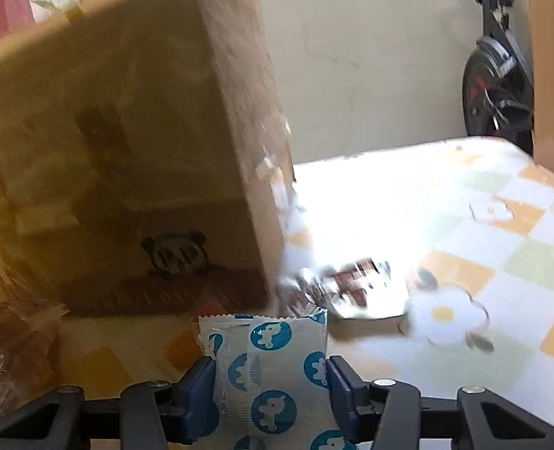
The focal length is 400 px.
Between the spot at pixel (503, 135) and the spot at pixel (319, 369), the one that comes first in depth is the spot at pixel (319, 369).
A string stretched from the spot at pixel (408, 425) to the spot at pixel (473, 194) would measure 0.35 metres.
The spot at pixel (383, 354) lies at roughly 0.22 metres from the camera.
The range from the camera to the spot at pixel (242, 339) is 0.12 metres.
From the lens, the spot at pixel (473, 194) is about 0.36 metres away.
